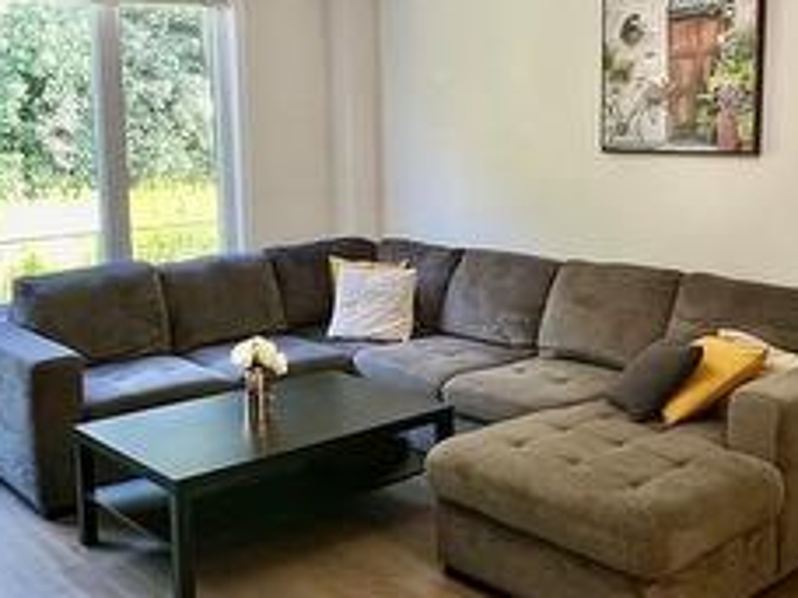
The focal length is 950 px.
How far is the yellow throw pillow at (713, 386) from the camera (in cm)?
310.4
